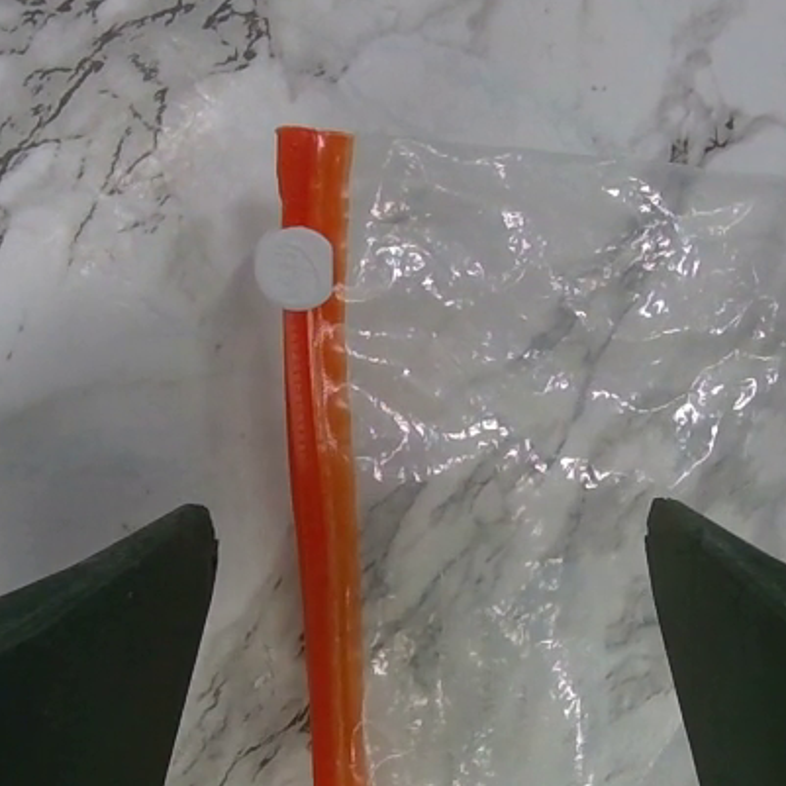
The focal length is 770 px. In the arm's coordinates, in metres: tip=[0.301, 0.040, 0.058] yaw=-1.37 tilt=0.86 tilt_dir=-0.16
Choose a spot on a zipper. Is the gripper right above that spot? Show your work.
Zipper: pixel (320, 538)
Spot straight below the gripper: (365, 487)
Error right in the picture: about -0.011 m
Error up in the picture: about -0.011 m
Picture right, in the arm's axes = (cos(yaw), sin(yaw)) = (cos(-1.37), sin(-1.37)) = (0.199, -0.980)
Picture up, in the arm's axes = (-sin(yaw), cos(yaw)) = (0.980, 0.199)
Move = error right * picture right + error up * picture up = -0.011 * (0.199, -0.980) + (-0.011) * (0.980, 0.199) = (-0.013, 0.009) m
New position = tip + move = (0.301, 0.040) + (-0.013, 0.009) = (0.288, 0.049) m
Distance to move = sqrt((-0.013)^2 + 0.009^2) = 0.016 m
Lined up (within 0.02 m)? 0.016 < 0.02, so yes
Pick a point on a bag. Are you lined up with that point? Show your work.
Bag: pixel (651, 440)
Spot straight below the gripper: (365, 487)
Error right in the picture: about 0.088 m
Error up in the picture: about 0.007 m
Picture right, in the arm's axes = (cos(yaw), sin(yaw)) = (cos(-1.37), sin(-1.37)) = (0.199, -0.980)
Picture up, in the arm's axes = (-sin(yaw), cos(yaw)) = (0.980, 0.199)
Move = error right * picture right + error up * picture up = 0.088 * (0.199, -0.980) + 0.007 * (0.980, 0.199) = (0.024, -0.085) m
New position = tip + move = (0.301, 0.040) + (0.024, -0.085) = (0.325, -0.045) m
Distance to move = sqrt(0.024^2 + (-0.085)^2) = 0.088 m
Lined up (within 0.02 m)? 0.088 >= 0.02, so no
